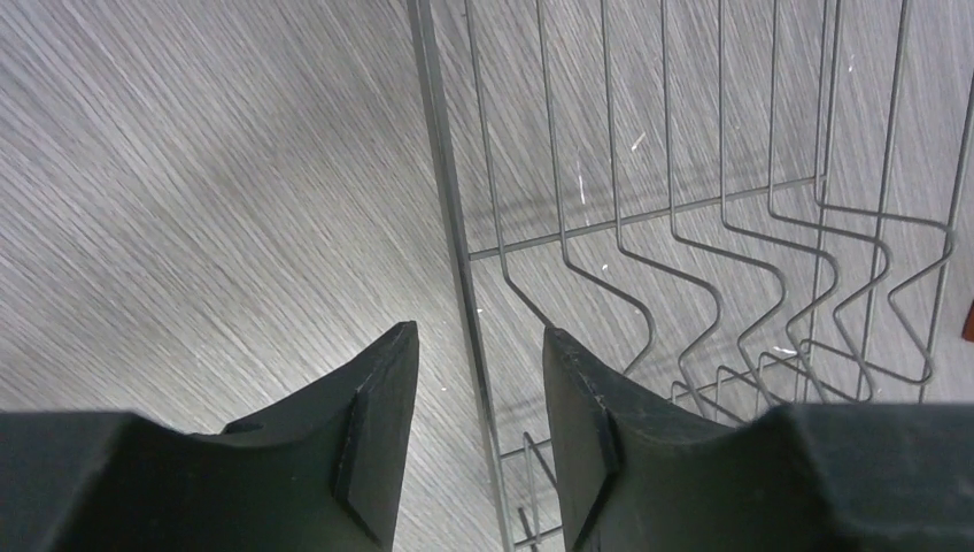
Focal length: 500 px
In the approach direction, what's the distance between the fingertips and the dish rack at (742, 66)? Round it.
17 centimeters along the approach axis.
Say whether the arm needs to shift left or right to align with the dish rack.
right
